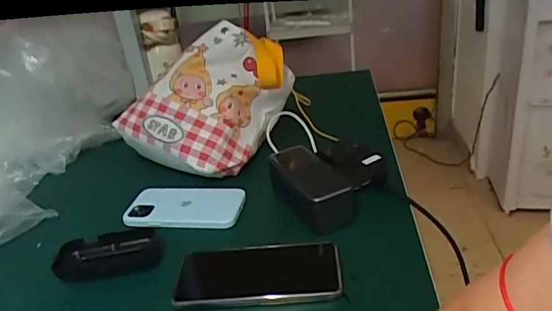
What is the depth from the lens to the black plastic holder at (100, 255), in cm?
54.1
